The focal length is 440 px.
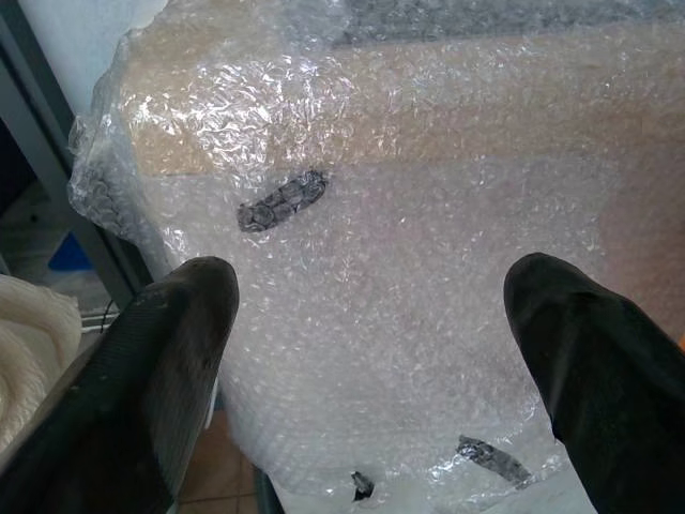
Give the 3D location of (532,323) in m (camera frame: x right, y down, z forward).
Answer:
(0.037, 0.014, 0.087)

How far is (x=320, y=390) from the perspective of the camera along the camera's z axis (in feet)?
0.961

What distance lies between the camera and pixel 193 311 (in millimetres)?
75

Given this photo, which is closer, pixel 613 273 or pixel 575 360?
pixel 575 360

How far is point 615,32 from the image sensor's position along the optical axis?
198 millimetres

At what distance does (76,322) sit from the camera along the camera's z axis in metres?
0.355

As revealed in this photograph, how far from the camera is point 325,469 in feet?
1.098

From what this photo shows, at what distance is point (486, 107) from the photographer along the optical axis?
0.669ft

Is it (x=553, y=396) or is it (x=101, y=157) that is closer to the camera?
(x=553, y=396)

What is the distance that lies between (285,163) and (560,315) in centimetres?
16.4

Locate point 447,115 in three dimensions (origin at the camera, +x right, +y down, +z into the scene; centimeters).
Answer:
(4.8, -6.6, 20.6)

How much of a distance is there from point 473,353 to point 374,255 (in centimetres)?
9.6

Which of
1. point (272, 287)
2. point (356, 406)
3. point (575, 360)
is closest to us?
point (575, 360)

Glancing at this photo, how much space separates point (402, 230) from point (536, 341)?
15.2cm

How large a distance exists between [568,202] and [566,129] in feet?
0.130

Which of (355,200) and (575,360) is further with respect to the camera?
(355,200)

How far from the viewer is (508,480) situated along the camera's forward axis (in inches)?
12.30

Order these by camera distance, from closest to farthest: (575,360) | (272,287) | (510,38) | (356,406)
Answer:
(575,360), (510,38), (272,287), (356,406)

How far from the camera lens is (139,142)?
0.706ft

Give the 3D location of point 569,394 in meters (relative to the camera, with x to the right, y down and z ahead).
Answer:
(0.039, 0.024, 0.075)

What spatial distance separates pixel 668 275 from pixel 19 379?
0.400 metres

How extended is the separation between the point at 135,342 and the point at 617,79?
22.8cm

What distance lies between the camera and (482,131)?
0.209m
